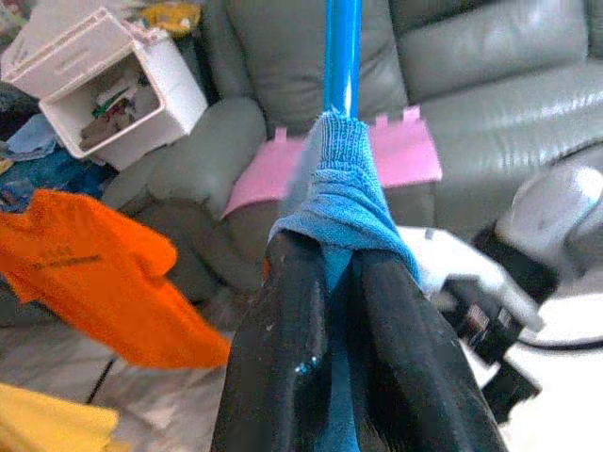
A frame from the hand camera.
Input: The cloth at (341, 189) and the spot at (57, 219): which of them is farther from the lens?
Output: the spot at (57, 219)
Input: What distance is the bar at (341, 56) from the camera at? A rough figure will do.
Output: around 10 cm
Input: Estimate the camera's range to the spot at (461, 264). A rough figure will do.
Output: around 20 cm
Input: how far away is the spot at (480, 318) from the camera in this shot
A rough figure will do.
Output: around 19 cm
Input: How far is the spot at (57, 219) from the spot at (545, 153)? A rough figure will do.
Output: around 111 cm
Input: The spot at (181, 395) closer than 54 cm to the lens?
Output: no
